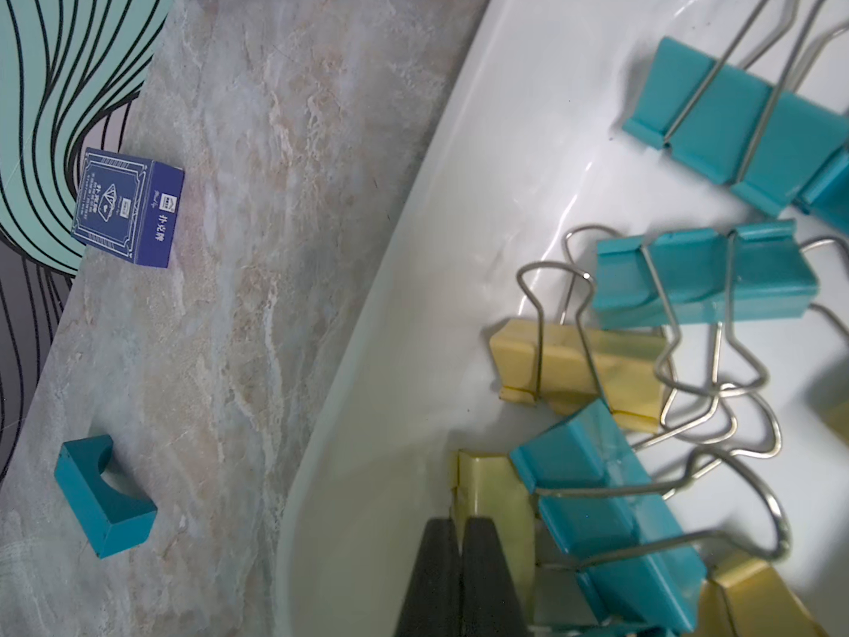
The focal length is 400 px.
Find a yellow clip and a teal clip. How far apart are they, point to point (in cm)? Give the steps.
Yellow clip: pixel (628, 352), depth ≈ 11.8 cm
Teal clip: pixel (117, 519), depth ≈ 23.7 cm
Offset in the image plane ≈ 27.2 cm
Depth offset = 23.7 - 11.8 = 11.9 cm
Distance = sqrt(offset in the image plane^2 + depth offset^2) = sqrt(27.2^2 + 11.9^2) = 29.7 cm
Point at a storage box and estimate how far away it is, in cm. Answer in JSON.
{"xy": [129, 187], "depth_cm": 24.9}
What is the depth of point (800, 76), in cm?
11.2
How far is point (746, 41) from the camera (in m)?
0.12
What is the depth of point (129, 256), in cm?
24.7
